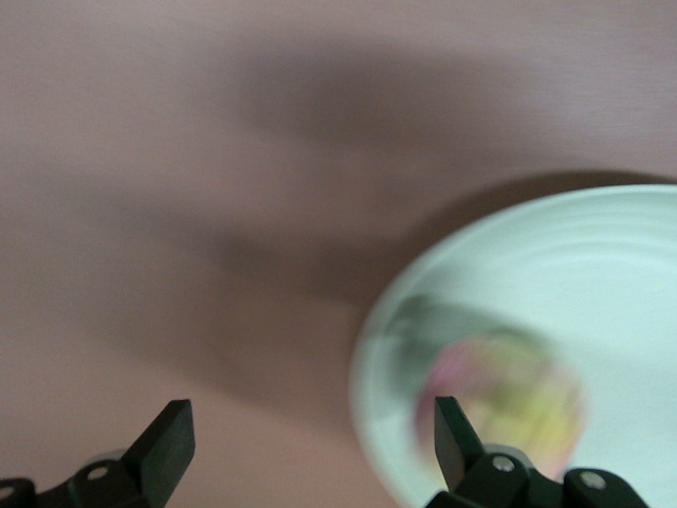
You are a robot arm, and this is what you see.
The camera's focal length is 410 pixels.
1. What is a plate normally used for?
It is normally used for holding or serving food.
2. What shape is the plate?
The plate is round.
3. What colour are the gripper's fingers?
The gripper's fingers are black.
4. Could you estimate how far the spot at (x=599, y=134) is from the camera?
Roughly 16.7 centimetres
